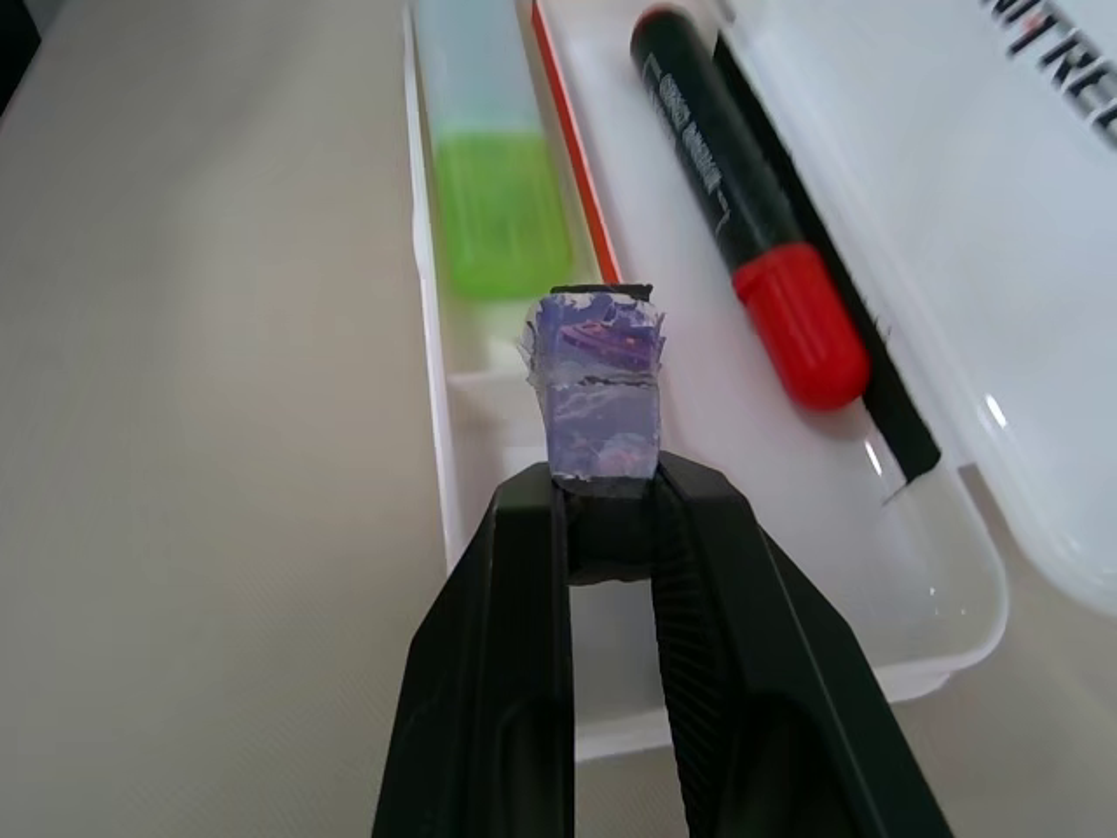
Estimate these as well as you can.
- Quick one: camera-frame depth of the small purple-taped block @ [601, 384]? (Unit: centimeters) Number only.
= 9.2
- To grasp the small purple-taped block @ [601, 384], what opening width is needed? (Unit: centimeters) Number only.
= 1.7
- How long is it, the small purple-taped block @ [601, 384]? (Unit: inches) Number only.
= 1.1
